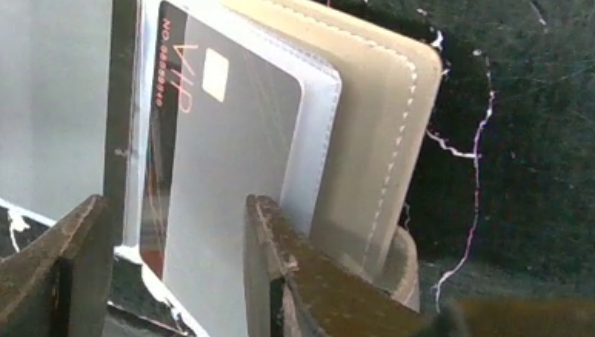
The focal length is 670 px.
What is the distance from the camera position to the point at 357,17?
158 mm

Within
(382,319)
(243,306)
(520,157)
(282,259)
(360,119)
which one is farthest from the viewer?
(243,306)

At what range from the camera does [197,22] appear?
0.512 ft

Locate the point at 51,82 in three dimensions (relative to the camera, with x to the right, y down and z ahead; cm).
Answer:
(-7.2, -2.5, 18.8)

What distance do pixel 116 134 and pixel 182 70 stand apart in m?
0.036

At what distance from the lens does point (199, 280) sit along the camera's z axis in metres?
0.189

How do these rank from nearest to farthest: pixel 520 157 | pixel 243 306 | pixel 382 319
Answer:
pixel 382 319 < pixel 520 157 < pixel 243 306

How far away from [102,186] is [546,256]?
123mm

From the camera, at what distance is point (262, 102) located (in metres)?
0.150

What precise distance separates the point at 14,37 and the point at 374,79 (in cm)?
11.2

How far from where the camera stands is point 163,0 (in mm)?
161

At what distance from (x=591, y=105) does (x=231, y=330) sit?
0.105 m

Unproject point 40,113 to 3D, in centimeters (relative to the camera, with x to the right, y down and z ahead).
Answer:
(-7.9, -1.7, 19.5)

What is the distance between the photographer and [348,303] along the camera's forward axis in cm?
8.6

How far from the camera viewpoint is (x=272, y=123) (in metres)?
0.149

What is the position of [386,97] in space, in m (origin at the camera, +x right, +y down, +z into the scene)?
(0.017, -0.014, 0.133)

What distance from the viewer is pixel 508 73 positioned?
0.150 m

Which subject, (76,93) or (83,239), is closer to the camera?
(83,239)

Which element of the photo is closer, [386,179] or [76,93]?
[386,179]

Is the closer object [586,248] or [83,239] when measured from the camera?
[83,239]

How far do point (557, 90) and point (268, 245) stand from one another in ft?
0.250

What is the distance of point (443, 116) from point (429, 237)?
34 millimetres

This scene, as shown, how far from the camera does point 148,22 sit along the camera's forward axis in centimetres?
16.6
